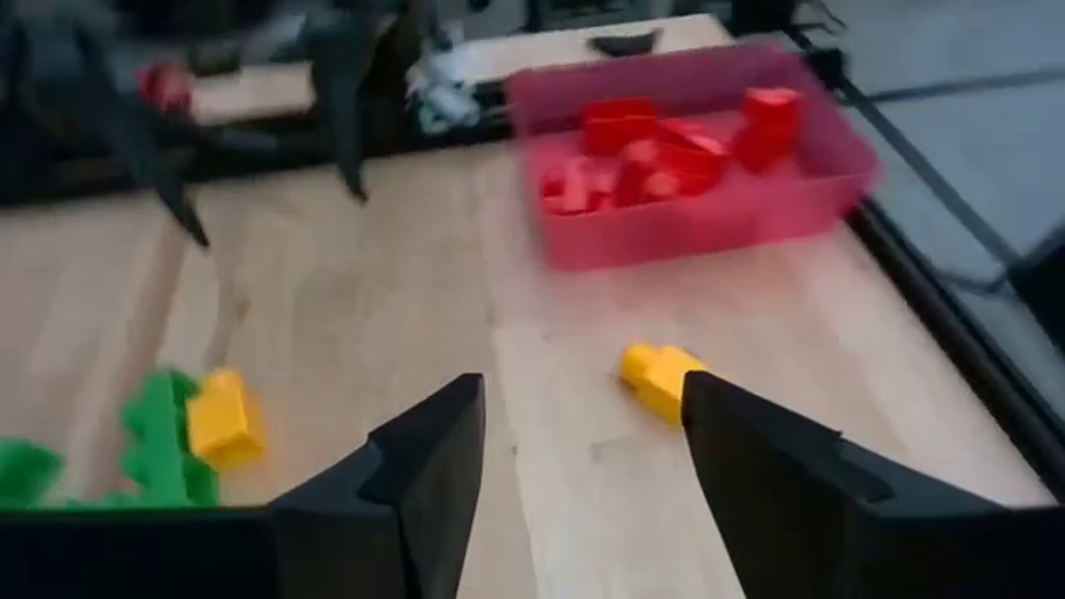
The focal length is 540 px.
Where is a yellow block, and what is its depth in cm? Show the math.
Pixel: (661, 375)
Endpoints: (644, 407), (670, 346)
Span in the image = sqrt((670 - 644)**2 + (407 - 346)**2) = 66 px
True span ~ 4.2 cm
Distance from the camera = focal length * true span / span in the image = 540 * 4.2 / 66 = 34.4 cm
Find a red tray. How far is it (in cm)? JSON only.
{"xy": [691, 150], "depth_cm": 46.1}
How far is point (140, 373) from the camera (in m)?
0.369
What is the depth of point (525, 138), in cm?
50.4
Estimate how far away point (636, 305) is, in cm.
40.0
